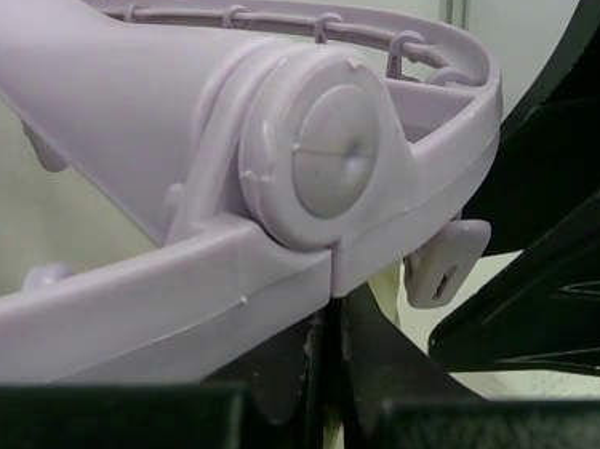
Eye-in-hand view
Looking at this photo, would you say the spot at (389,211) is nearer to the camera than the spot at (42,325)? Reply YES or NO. NO.
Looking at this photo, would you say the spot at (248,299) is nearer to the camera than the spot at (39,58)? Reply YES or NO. YES.
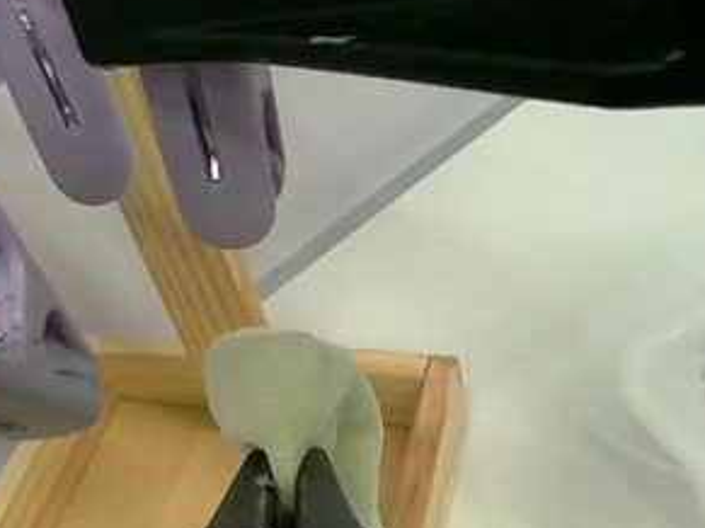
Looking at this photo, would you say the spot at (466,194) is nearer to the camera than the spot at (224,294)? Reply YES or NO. NO.
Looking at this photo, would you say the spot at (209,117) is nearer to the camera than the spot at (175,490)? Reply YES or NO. YES.
